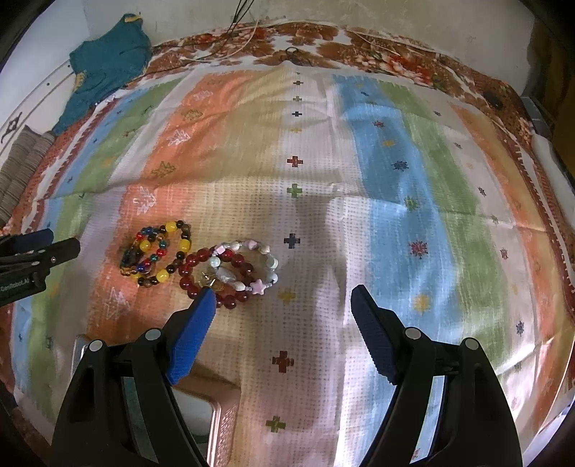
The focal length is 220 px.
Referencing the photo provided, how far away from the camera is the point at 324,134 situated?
0.290 m

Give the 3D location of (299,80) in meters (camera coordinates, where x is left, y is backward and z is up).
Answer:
(-0.024, -0.368, 0.312)

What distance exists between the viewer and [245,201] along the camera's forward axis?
0.774 feet

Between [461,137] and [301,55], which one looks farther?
[301,55]

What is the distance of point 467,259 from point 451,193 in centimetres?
10.2

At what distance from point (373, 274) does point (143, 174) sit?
0.328 metres

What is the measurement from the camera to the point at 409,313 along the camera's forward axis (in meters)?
0.183

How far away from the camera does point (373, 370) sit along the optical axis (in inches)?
6.32

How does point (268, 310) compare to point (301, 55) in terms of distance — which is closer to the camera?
point (268, 310)

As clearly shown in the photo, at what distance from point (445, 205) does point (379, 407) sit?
0.253m

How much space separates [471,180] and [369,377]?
34.1 cm

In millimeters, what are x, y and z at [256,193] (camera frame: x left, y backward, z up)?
(33, -237, 46)

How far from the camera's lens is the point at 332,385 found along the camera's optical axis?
0.145 meters

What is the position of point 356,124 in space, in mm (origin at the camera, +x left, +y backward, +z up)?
(-110, -307, 174)

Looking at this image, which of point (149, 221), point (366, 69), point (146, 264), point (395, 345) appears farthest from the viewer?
point (366, 69)

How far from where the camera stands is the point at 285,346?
169mm

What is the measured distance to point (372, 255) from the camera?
20.8cm

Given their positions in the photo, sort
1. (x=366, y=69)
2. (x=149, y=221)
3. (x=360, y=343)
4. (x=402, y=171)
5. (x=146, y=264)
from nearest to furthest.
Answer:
1. (x=360, y=343)
2. (x=146, y=264)
3. (x=149, y=221)
4. (x=402, y=171)
5. (x=366, y=69)

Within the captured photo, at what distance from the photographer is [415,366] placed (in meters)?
0.056

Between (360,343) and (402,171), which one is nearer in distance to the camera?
(360,343)

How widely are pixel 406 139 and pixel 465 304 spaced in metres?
0.259

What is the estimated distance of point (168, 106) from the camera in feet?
1.136

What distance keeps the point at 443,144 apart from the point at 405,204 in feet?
0.689
